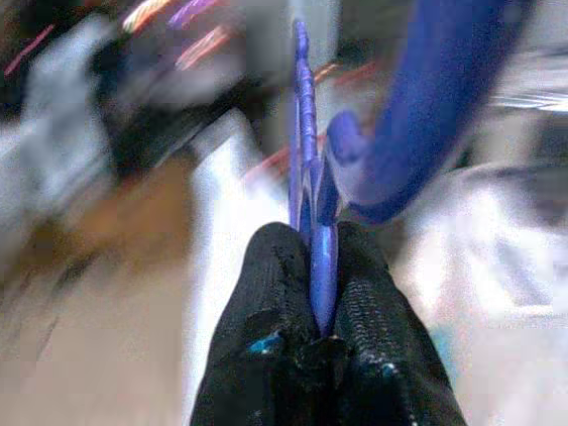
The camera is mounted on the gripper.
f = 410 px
camera proximity the point at x=255, y=248 vs the point at x=291, y=347: the point at x=291, y=347
depth of the point at x=316, y=222: 7.5 cm
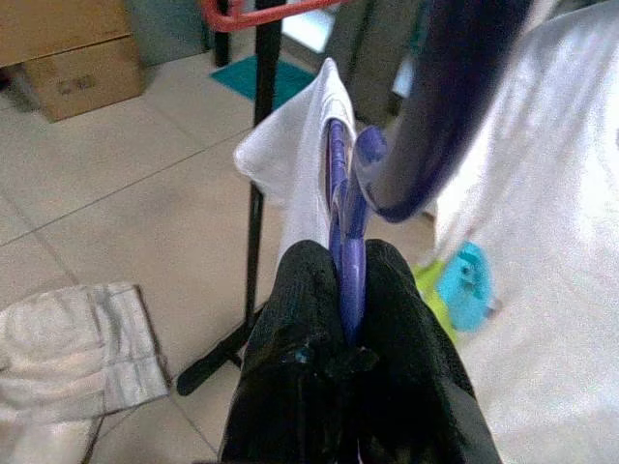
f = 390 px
camera proximity the point at x=333, y=143 vs the point at x=133, y=351: the point at x=333, y=143
depth of the point at x=473, y=277: 37.5 cm
